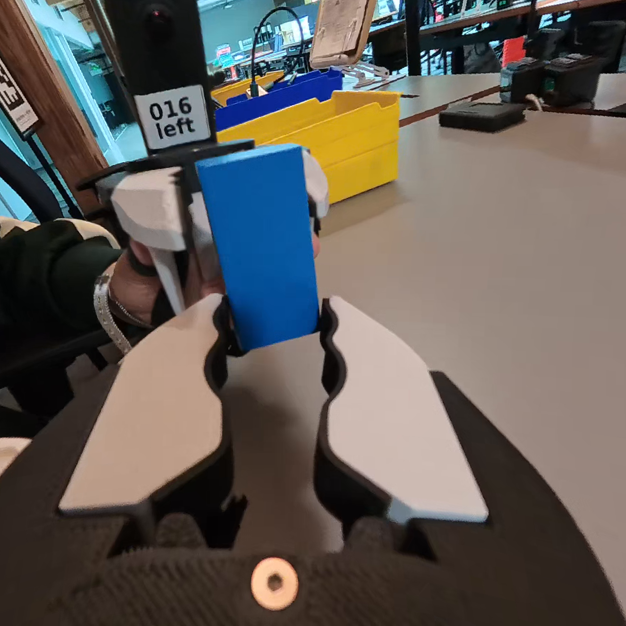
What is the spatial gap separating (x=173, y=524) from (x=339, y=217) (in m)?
0.456

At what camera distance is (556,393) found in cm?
22.1

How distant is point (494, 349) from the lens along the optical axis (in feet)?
0.841

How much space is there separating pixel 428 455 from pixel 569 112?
0.699 m

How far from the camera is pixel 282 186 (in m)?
0.109

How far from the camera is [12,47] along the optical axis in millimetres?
1331

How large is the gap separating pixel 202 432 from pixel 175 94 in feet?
0.684

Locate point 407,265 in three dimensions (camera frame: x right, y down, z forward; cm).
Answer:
(8.3, -4.3, 35.7)

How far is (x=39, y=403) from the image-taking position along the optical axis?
36.2 cm

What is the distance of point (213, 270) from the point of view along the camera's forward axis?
194 millimetres

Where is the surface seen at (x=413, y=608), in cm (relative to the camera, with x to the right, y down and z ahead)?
(1.2, 3.8, 4.9)

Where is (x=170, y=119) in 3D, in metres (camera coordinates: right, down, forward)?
(-0.085, -0.113, 0.218)

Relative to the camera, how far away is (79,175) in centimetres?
159.8

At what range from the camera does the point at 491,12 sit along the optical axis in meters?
2.199

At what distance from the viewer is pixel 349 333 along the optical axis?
0.110m
